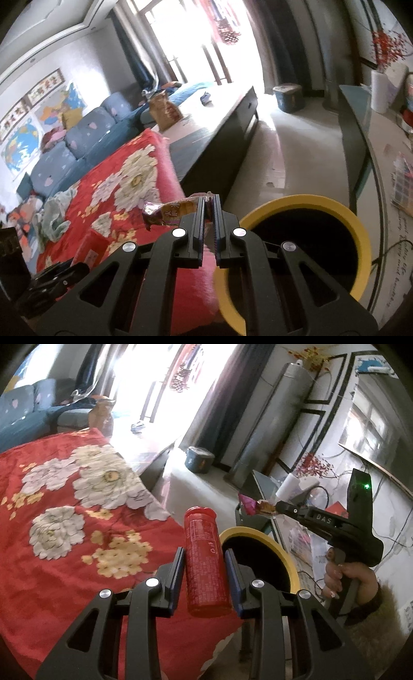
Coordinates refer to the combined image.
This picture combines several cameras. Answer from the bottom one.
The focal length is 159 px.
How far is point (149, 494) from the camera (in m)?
0.29
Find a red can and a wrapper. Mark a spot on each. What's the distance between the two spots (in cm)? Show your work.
Red can: pixel (204, 563), depth ≈ 10.2 cm
Wrapper: pixel (254, 505), depth ≈ 20.8 cm
Offset in the image plane ≈ 8.0 cm
Depth offset = 20.8 - 10.2 = 10.6 cm
Total distance = sqrt(offset in the image plane^2 + depth offset^2) = sqrt(8.0^2 + 10.6^2) = 13.3 cm
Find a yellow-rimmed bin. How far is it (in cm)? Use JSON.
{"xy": [261, 540], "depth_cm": 45.6}
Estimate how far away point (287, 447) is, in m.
1.53
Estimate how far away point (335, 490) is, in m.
0.75
